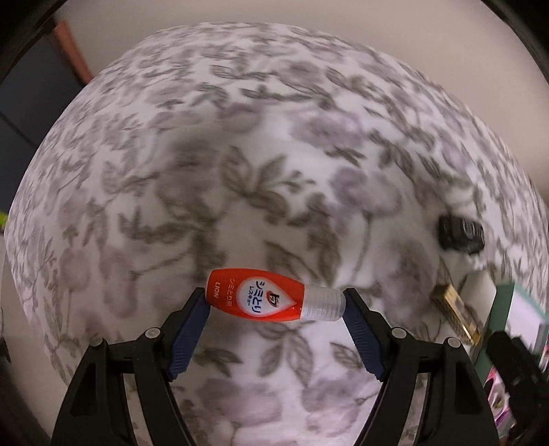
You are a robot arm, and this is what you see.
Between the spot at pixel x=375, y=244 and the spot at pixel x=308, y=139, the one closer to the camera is the spot at pixel x=375, y=244.
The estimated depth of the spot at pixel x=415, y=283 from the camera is 5.5 in.
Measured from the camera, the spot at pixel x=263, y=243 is 5.9 in away.
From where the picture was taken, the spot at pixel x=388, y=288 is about 5.5 in away.
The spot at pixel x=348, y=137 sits 6.9 in from the camera.
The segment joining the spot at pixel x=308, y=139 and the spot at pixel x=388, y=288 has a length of 5.6 in.
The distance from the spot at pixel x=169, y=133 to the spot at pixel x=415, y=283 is 10.5 in.
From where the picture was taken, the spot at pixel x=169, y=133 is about 7.0 in away.
